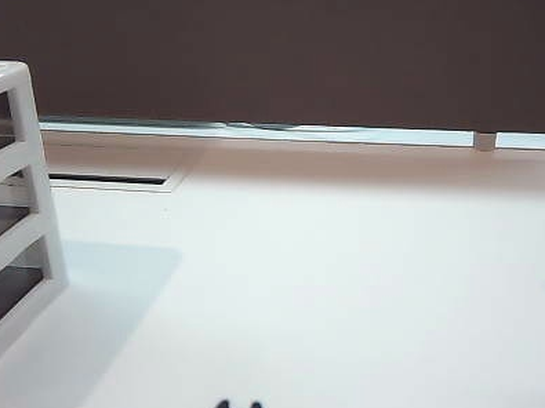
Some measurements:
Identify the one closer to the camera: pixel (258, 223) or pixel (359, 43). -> pixel (258, 223)
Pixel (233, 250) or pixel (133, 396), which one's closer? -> pixel (133, 396)
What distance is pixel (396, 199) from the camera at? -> 57.8 centimetres
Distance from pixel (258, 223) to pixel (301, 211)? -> 4.4 centimetres
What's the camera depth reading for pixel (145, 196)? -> 60.0 centimetres
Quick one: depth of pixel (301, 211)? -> 56.0 centimetres
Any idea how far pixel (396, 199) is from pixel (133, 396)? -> 31.3 centimetres
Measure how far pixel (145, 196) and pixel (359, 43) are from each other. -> 27.0 centimetres
